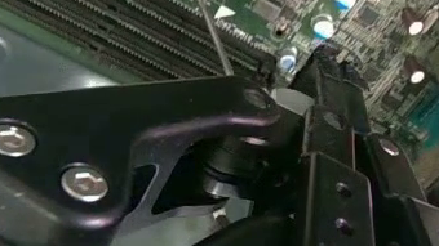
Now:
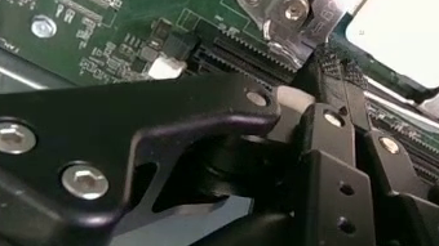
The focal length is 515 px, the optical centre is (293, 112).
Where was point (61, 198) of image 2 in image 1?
on the gripper
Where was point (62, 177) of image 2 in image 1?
on the gripper
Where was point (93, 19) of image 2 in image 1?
out of view
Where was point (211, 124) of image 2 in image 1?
on the gripper
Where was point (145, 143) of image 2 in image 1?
on the gripper
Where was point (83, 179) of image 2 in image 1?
on the gripper
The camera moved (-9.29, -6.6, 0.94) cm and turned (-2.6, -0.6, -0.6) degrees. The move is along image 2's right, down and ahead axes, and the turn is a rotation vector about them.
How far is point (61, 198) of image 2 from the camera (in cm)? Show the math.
Same point in image 1: it moves with the camera, so can't triangulate
Estimated depth ≈ 6.5 cm
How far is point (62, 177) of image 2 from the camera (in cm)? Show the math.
Same point in image 1: it moves with the camera, so can't triangulate
Estimated depth ≈ 6.8 cm
